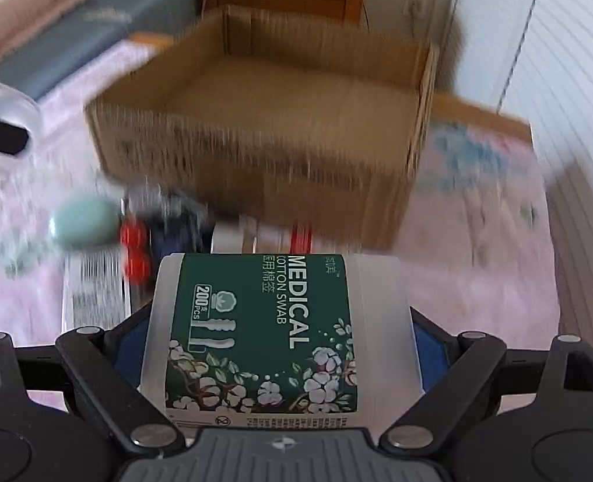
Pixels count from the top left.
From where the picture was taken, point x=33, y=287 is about 11 inches away.
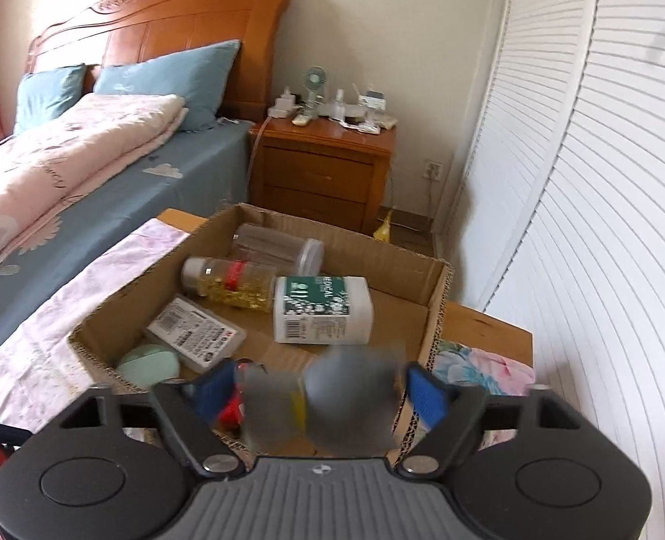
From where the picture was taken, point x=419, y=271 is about 13 inches away.
